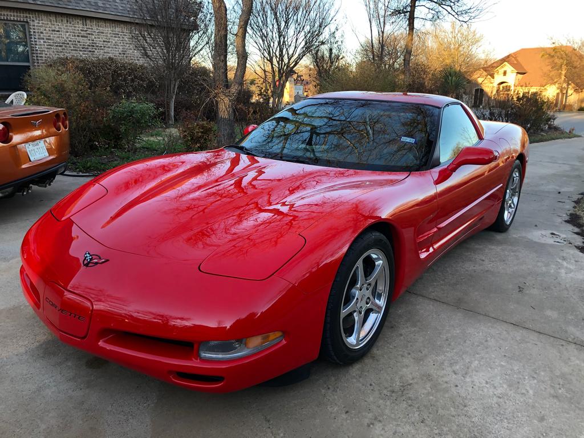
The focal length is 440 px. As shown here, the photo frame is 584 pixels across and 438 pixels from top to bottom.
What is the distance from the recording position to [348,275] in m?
2.03

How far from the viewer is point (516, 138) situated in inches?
179

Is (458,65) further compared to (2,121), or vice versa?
(458,65)

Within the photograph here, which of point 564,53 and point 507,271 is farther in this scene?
point 564,53

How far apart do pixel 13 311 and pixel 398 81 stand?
13.5 m

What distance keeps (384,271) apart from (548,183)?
614cm

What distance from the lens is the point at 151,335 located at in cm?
167

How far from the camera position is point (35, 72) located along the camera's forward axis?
1079 cm

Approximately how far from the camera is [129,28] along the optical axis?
563 inches

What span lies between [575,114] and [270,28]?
3373cm

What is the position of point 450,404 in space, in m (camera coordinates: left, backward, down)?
(-0.73, -2.04, 0.85)

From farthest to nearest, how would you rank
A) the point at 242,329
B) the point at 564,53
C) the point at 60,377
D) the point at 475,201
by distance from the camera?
1. the point at 564,53
2. the point at 475,201
3. the point at 60,377
4. the point at 242,329

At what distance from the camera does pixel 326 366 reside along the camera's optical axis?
227cm

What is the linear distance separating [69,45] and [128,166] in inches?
511

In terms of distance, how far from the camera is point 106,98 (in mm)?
7266

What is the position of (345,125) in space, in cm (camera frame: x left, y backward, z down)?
(-39, -318, -67)

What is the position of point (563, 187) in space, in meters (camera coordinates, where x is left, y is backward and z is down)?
(-4.31, -7.04, -0.50)

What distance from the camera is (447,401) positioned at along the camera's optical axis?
2.06 m

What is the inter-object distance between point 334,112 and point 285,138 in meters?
0.47

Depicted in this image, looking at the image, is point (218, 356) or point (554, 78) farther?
point (554, 78)

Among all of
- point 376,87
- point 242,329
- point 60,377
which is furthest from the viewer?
point 376,87

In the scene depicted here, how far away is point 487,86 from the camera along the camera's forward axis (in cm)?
5147

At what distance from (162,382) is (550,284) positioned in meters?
2.86
